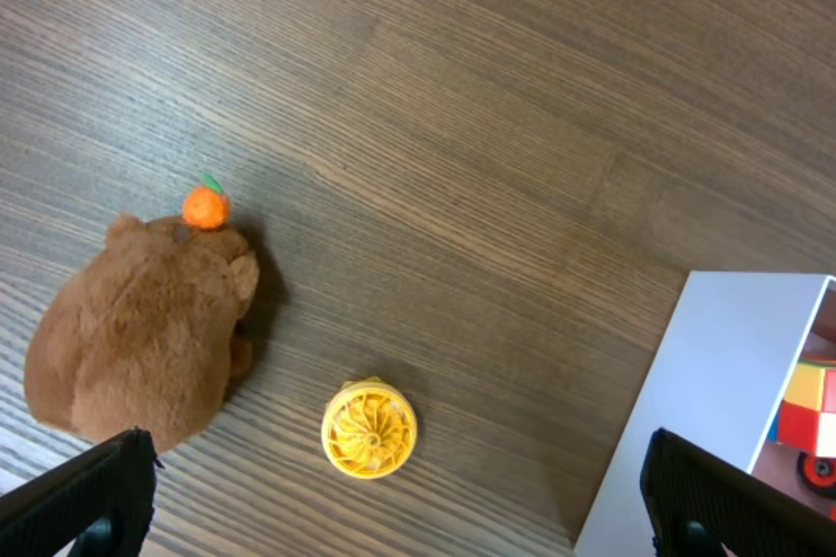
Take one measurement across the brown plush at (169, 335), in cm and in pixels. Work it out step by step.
Physical size ≈ 9.9 cm
Opposite edges: (47, 310), (249, 352)
Apparent size = √((249 − 47)² + (352 − 310)²) = 206 px
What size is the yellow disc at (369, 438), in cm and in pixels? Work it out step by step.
Physical size ≈ 5.3 cm
Opposite edges: (369, 378), (369, 477)
Apparent size = 477 − 378 = 99 px
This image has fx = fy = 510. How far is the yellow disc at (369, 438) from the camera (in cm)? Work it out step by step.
Distance = focal length × physical size / apparent size = 510 × 5.3 / 99 = 27.3 cm
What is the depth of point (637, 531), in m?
0.266
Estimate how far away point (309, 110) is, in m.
0.289
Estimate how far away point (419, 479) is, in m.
0.301
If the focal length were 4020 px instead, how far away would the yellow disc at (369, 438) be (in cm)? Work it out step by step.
Distance = focal length × physical size / apparent size = 4020 × 5.3 / 99 = 215.2 cm
